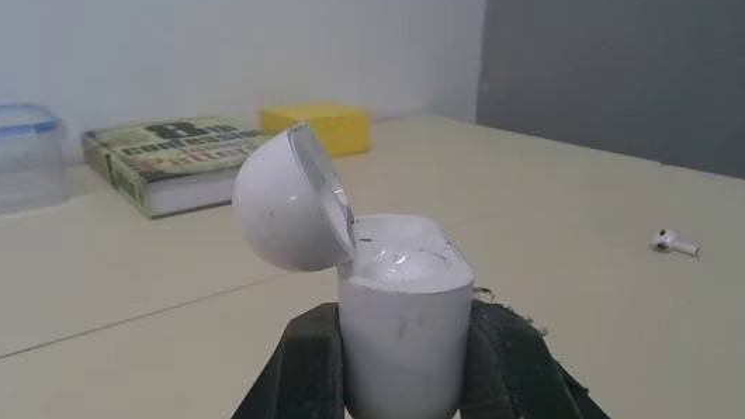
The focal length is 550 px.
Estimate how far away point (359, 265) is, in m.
0.080
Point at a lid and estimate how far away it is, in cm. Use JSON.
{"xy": [287, 198], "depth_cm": 7.4}
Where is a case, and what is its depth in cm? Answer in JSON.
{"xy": [397, 346], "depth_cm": 7.7}
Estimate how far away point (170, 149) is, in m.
0.534
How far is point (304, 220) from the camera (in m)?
0.075
